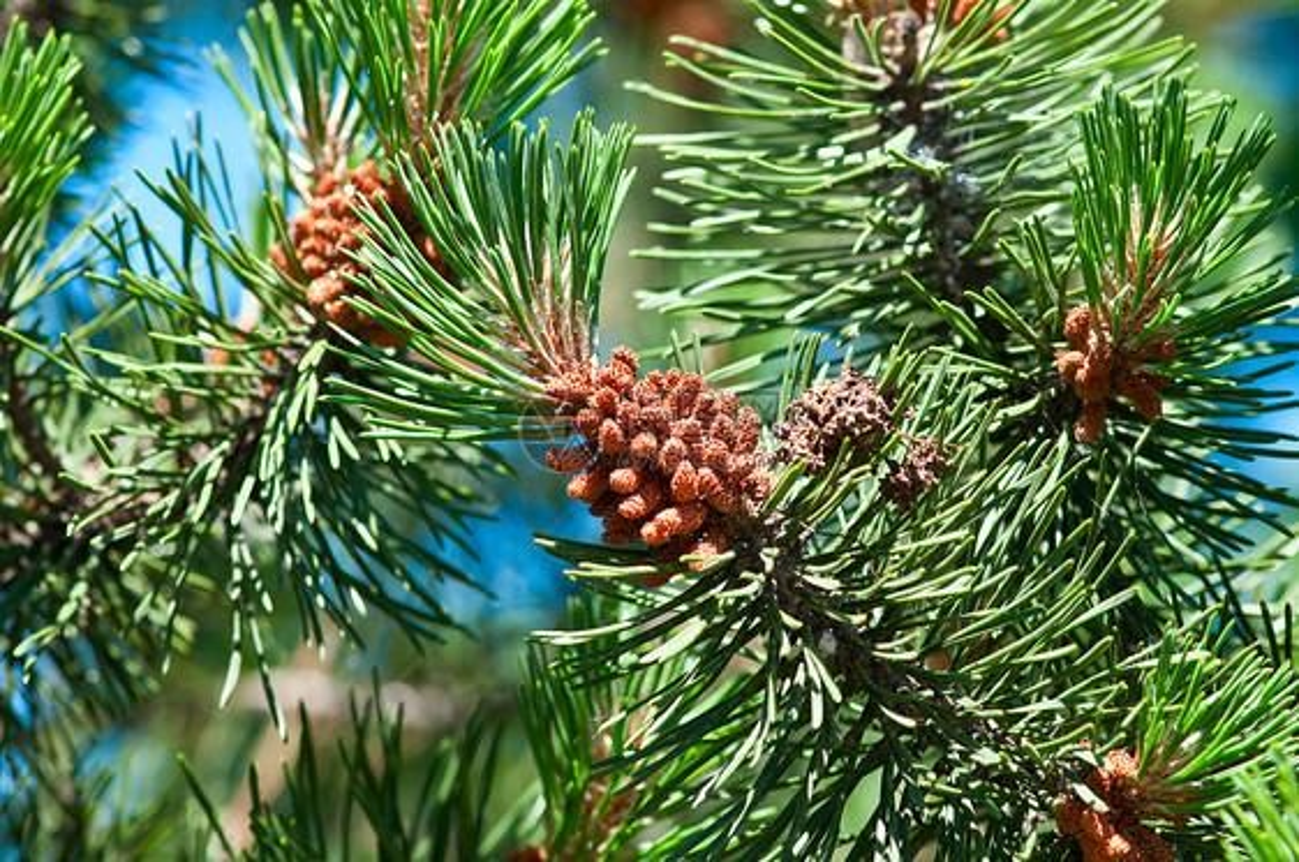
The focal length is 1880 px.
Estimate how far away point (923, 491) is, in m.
0.304
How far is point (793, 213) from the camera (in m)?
0.369
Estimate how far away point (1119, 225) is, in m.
0.304
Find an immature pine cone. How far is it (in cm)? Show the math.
Location: (659, 458)
Opposite edges: (551, 377), (740, 523)
Span in the image = sqrt((740 - 551)^2 + (523 - 377)^2) = 239 px
Physical span ≈ 3.8 cm
Distance = focal length * physical span / span in the image = 1880 * 3.8 / 239 = 29.9 cm
